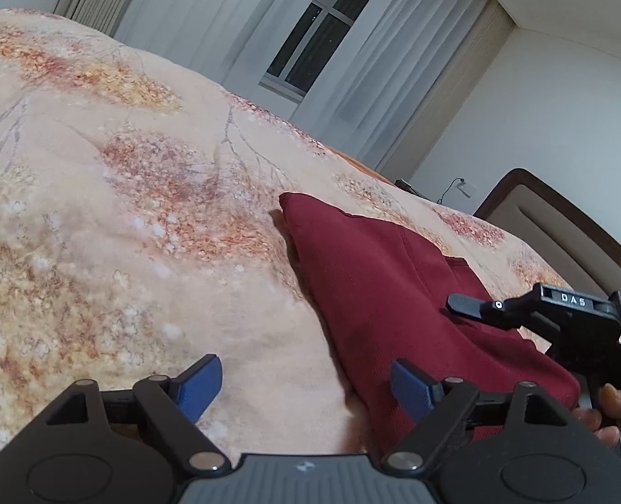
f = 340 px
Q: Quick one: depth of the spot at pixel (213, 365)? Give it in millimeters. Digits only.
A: 118
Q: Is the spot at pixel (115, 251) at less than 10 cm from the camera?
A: no
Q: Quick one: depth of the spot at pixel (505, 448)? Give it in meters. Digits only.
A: 0.055
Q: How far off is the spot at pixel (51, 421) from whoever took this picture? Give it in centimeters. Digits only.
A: 6.2
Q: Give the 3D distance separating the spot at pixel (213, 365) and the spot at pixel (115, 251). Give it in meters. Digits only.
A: 0.083
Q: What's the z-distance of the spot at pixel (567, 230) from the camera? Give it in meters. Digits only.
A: 1.435
